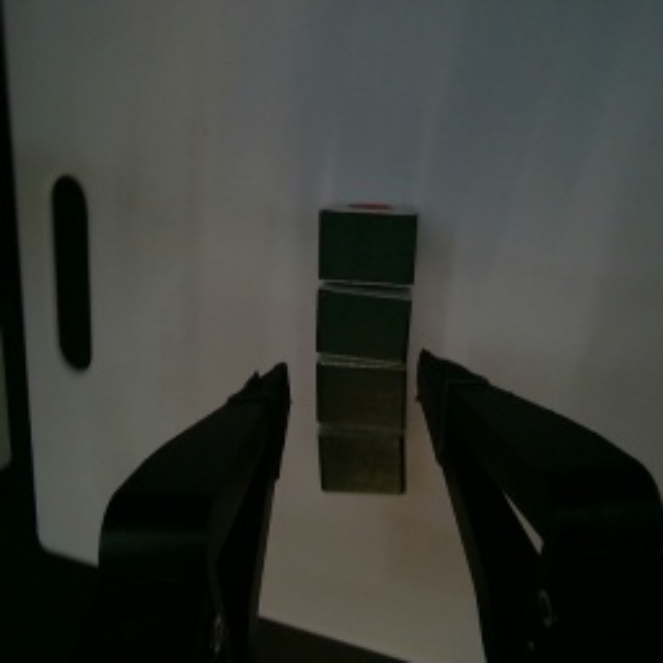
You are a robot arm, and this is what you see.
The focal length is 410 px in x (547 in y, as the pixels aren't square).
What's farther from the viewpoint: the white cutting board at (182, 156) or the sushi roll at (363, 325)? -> white cutting board
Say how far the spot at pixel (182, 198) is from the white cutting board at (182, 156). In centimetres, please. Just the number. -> 1.4
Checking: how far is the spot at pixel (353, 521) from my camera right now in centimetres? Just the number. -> 20.8
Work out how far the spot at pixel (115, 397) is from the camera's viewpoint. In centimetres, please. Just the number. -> 22.2
